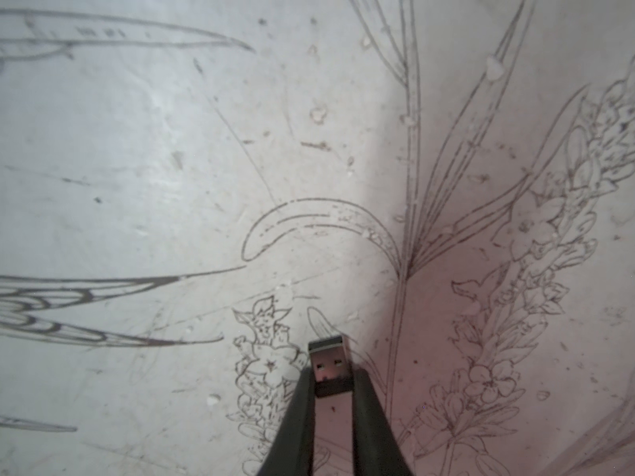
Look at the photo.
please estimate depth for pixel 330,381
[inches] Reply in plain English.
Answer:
Approximately 3.8 inches.
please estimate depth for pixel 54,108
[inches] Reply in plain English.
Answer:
Approximately 2.6 inches.
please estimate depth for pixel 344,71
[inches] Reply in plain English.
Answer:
Approximately 2.6 inches.
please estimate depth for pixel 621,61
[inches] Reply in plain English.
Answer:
Approximately 2.6 inches.
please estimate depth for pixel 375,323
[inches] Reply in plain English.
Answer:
Approximately 3.7 inches.
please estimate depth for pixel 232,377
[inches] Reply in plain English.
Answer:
Approximately 3.8 inches.
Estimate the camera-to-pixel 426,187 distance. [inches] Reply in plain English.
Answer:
Roughly 3.0 inches.
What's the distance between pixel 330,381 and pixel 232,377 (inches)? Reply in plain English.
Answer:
Roughly 1.4 inches.
